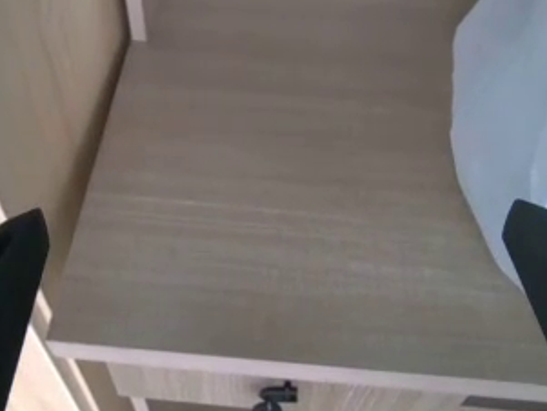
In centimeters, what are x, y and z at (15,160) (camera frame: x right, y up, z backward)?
(-17.3, 3.0, -39.0)

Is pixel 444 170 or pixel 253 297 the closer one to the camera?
pixel 253 297

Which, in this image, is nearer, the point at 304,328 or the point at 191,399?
the point at 304,328

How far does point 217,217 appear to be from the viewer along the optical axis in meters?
0.474

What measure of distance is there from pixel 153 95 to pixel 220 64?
7.7 cm

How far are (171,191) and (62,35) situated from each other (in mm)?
145

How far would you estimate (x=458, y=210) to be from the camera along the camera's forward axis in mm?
502

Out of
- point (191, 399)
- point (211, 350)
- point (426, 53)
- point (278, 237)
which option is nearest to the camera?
point (211, 350)

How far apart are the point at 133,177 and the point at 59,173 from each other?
60mm

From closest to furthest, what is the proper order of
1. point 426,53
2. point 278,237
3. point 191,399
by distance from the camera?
point 278,237 → point 191,399 → point 426,53

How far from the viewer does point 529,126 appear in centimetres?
41.0

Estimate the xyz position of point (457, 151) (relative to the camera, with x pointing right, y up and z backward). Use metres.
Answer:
(0.148, 0.042, -0.504)

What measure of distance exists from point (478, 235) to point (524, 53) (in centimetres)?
14.0

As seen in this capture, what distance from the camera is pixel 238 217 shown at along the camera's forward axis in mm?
476

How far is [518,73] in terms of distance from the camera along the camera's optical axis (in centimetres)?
46.1

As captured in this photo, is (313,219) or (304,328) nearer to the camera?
(304,328)

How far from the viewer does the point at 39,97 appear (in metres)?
0.420

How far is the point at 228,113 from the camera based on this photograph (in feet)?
1.793

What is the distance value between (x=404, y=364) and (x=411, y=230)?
117 mm

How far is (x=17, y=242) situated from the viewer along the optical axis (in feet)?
0.368

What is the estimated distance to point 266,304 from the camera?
429 mm

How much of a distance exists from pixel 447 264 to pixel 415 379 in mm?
99

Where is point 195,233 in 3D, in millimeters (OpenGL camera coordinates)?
(-61, -23, -462)
